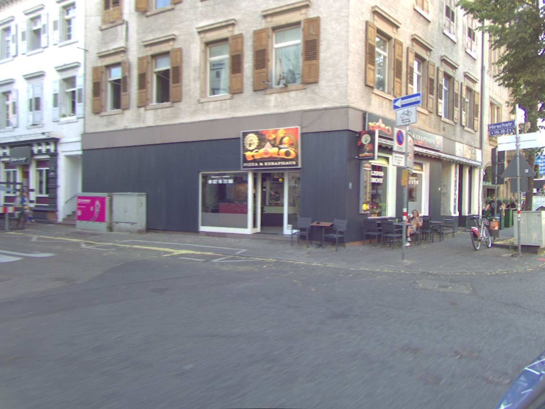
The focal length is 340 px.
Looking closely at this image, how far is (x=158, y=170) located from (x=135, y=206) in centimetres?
169

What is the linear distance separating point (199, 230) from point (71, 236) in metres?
4.93

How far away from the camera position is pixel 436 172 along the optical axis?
15.0 m

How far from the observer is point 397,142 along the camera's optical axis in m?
8.46

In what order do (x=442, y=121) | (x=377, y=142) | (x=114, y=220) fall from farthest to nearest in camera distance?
(x=442, y=121) > (x=114, y=220) > (x=377, y=142)

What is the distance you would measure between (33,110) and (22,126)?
1.37 meters

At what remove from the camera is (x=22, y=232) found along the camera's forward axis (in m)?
14.0

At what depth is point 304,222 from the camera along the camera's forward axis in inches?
439

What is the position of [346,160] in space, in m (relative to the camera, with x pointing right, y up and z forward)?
(2.29, 1.33, 10.61)

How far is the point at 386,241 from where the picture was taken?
39.0ft

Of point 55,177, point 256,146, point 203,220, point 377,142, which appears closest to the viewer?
point 377,142

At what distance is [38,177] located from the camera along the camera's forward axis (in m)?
18.3

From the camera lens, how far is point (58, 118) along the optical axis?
16.9 meters

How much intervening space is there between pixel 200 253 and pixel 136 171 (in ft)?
22.0

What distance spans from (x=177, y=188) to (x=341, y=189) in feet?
21.5

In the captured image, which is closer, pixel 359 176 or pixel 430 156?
pixel 359 176

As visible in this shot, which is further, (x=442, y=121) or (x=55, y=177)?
(x=55, y=177)

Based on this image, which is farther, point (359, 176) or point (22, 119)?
point (22, 119)

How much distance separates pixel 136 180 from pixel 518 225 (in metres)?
14.1

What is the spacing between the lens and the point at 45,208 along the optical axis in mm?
17157

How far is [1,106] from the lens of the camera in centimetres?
1930

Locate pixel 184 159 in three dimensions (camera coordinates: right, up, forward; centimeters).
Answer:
(-348, 170, 1324)

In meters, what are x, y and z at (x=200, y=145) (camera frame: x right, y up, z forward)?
(-2.79, 2.20, 12.95)
